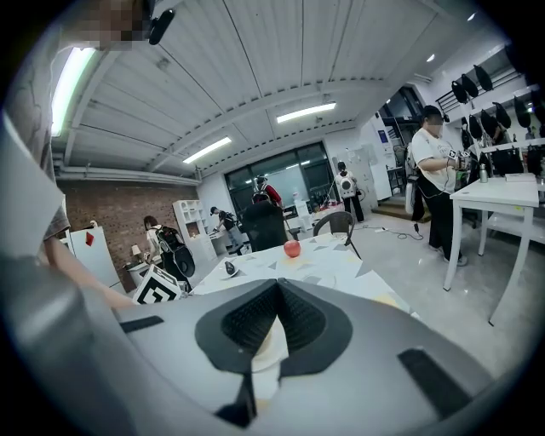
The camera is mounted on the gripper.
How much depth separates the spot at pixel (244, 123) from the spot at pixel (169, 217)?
0.45 meters.

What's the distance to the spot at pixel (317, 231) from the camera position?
1.65 meters.

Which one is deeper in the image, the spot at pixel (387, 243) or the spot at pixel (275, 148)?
The spot at pixel (275, 148).

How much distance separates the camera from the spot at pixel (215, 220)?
4.09 meters.

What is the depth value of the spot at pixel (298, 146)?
3.87 meters.

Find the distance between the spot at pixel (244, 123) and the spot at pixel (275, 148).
1.44 meters.

